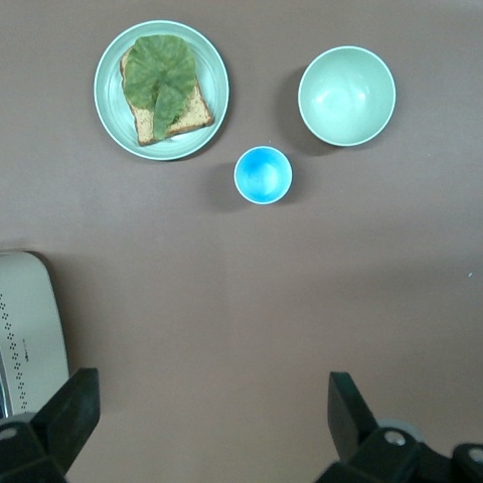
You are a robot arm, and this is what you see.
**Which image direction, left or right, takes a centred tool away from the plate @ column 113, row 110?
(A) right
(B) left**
(A) right

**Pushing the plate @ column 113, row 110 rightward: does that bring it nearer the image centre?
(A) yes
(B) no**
(A) yes

